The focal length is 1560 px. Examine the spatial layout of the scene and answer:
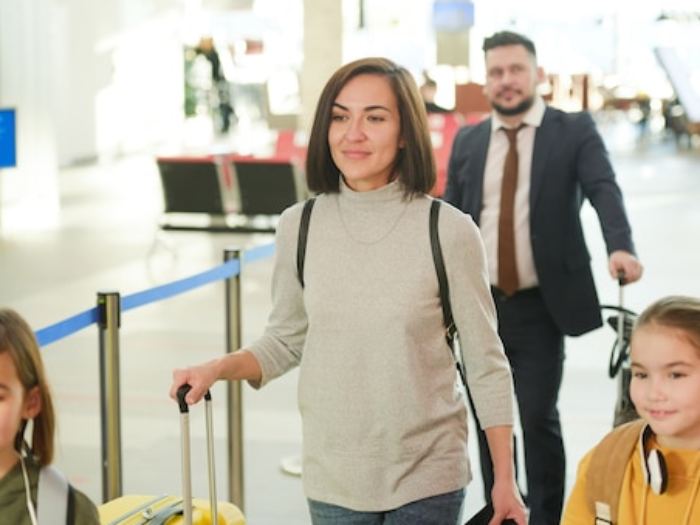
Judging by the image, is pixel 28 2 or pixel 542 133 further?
pixel 28 2

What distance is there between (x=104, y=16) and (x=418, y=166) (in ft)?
89.4

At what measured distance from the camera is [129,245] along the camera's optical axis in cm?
1650

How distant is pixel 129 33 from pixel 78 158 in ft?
11.3

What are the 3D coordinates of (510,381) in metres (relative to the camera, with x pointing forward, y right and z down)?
(3.58, 0.37, 0.27)

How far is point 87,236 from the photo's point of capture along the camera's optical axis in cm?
1723

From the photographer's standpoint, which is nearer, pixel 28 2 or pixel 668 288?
pixel 668 288

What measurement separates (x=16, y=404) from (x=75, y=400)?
20.8ft

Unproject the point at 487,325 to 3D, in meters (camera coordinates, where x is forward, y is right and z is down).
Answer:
(3.48, 0.31, 0.14)

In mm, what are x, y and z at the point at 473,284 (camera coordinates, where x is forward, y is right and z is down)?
(3441, 272, 48)

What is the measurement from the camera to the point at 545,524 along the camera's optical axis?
5655mm

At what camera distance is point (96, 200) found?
21.5 meters

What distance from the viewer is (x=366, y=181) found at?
3495 mm

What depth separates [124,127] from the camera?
3083 centimetres

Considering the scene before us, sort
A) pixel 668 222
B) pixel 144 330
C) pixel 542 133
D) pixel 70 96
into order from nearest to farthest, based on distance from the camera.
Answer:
pixel 542 133
pixel 144 330
pixel 668 222
pixel 70 96

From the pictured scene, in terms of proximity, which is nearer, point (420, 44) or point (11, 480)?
point (11, 480)

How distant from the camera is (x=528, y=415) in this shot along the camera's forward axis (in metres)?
5.59

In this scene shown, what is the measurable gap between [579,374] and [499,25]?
129 ft

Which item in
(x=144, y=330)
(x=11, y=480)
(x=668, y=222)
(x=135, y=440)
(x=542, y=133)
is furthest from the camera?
(x=668, y=222)

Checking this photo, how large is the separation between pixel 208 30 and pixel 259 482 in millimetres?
40410

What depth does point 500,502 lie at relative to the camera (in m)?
3.48

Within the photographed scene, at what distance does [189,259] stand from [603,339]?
5.39 metres

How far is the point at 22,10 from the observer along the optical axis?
18.6 meters
